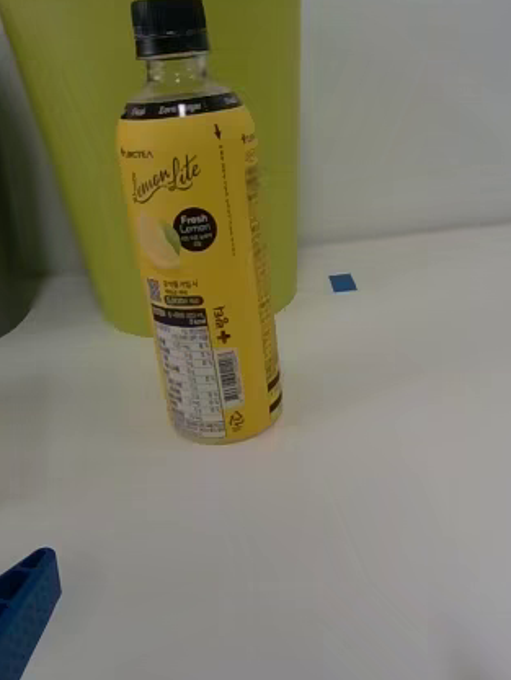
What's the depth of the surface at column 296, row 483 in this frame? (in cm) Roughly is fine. approx. 30 cm
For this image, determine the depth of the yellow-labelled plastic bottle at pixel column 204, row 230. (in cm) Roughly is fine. approx. 28 cm
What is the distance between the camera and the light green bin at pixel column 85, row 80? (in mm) approx. 380 mm
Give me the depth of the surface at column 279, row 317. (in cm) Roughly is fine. approx. 48 cm
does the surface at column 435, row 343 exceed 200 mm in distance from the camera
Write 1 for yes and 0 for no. 1
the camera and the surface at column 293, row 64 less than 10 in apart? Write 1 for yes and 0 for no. 0
